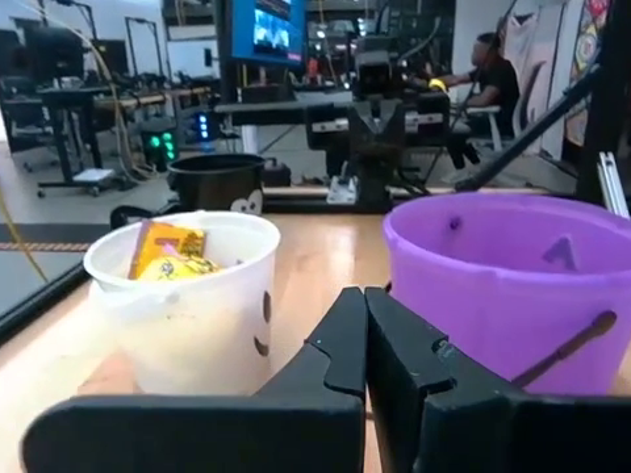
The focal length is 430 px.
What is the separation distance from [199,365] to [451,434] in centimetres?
29.0

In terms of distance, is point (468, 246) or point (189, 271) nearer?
point (189, 271)

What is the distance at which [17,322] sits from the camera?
1.432 feet

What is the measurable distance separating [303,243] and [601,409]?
1.985 feet

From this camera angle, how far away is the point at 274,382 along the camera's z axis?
6.2 cm

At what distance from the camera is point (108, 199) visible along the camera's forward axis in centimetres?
389.1

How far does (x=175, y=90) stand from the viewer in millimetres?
4588

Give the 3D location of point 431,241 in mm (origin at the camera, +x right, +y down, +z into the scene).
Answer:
(102, 4, 371)

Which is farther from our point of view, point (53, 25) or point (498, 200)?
point (53, 25)

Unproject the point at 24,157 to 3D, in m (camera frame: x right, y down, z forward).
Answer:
(-3.677, -1.004, 5.424)

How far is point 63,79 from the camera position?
412.6 centimetres

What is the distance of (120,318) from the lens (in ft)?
0.945

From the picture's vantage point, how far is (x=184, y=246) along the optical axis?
38.6 centimetres

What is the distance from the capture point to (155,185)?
4242mm

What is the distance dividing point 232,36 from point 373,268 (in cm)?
105.3

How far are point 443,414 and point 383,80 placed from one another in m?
0.556

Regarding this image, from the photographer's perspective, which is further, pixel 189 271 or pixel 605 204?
pixel 605 204

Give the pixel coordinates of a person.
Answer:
[488, 86]
